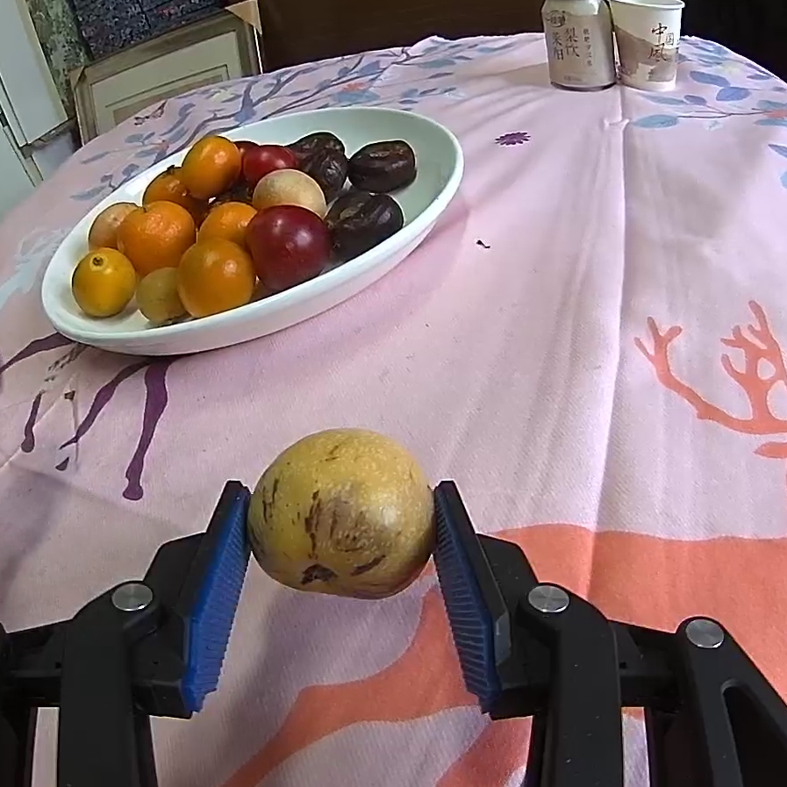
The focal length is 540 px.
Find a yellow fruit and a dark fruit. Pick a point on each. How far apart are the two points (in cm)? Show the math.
Yellow fruit: pixel (341, 507), depth ~ 10.1 cm
Dark fruit: pixel (381, 167), depth ~ 29.6 cm
Difference in the image plane ~ 14.0 cm
Depth difference = 29.6 - 10.1 = 19.5 cm
Distance = sqrt(difference in the image plane**2 + depth difference**2) = sqrt(14.0**2 + 19.5**2) = 24.0 cm
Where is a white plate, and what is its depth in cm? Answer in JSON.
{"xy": [127, 333], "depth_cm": 21.3}
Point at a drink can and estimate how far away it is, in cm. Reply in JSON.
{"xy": [575, 17], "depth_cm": 36.3}
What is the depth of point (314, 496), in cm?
10.2
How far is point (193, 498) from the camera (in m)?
0.187
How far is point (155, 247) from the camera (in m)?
0.280
